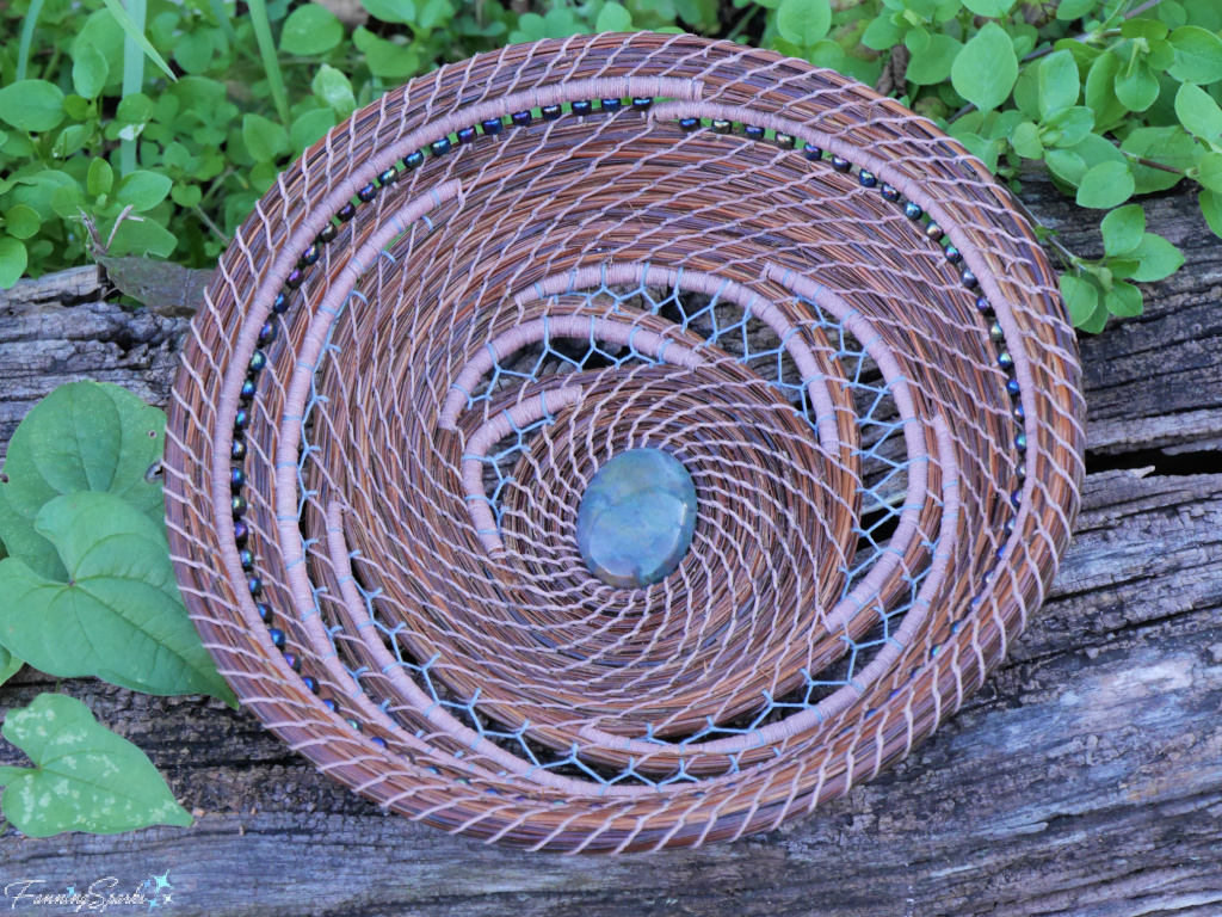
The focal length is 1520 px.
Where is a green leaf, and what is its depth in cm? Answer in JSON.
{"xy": [986, 68], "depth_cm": 37.7}
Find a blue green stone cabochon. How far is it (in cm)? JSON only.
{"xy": [637, 518], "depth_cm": 37.8}
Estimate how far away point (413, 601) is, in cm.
36.8
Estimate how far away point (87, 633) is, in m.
0.355
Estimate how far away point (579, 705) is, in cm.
36.1
